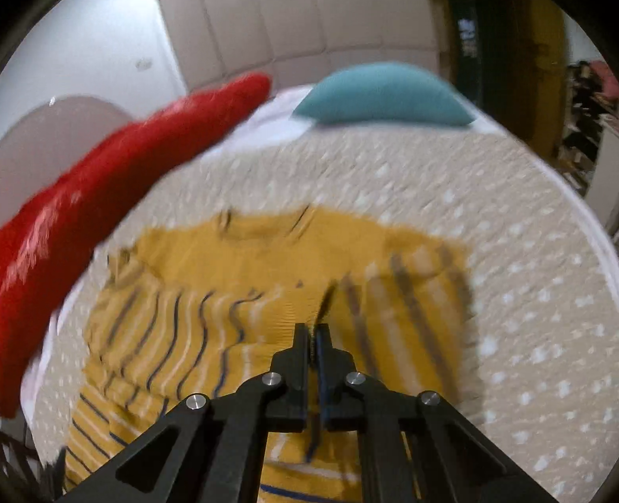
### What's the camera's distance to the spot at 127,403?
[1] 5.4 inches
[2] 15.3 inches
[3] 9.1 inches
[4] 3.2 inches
1

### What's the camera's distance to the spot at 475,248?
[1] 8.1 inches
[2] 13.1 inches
1

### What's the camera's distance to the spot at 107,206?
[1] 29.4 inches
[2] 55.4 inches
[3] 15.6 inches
3

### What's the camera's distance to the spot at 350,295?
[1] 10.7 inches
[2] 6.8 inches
2

